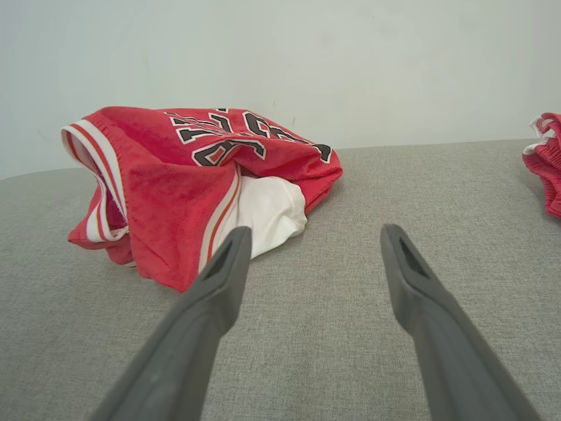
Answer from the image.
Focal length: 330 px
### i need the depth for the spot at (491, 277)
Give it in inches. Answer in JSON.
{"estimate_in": 8.0}

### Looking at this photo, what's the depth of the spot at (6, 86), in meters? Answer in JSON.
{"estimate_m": 0.750}

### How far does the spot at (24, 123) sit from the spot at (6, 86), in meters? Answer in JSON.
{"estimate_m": 0.078}

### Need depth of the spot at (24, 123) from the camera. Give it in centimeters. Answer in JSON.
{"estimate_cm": 78.5}

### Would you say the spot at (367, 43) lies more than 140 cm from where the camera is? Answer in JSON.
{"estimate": false}

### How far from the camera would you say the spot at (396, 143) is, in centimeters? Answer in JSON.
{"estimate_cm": 61.3}

